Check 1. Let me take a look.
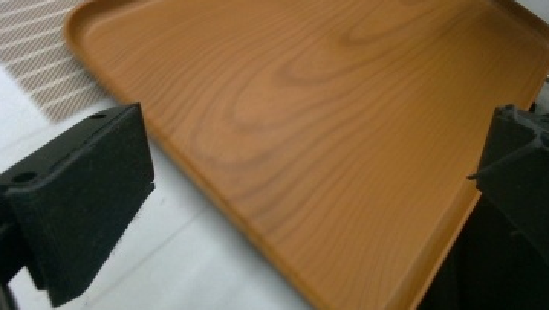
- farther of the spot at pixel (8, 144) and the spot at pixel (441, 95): The spot at pixel (441, 95)
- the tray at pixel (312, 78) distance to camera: 236 mm
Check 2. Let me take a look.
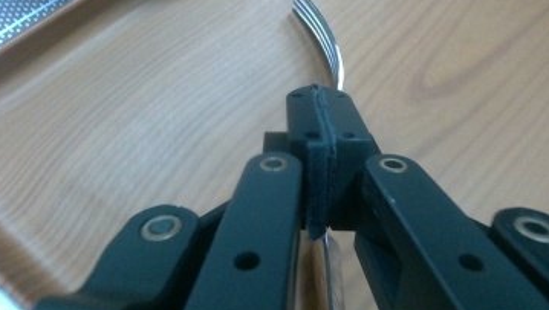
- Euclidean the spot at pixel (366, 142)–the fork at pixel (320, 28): 88 mm
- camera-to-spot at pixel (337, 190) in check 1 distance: 199 mm
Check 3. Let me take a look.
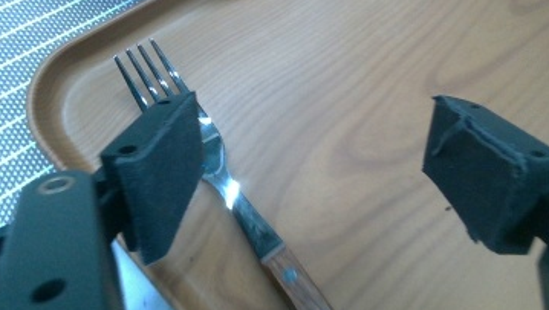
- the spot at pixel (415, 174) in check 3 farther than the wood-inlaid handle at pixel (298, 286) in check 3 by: 27 mm
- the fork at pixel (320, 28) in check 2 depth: 151 mm
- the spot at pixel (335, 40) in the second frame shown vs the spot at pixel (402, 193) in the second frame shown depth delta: 82 mm
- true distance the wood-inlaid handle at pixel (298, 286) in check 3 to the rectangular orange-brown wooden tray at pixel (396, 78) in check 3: 121 mm
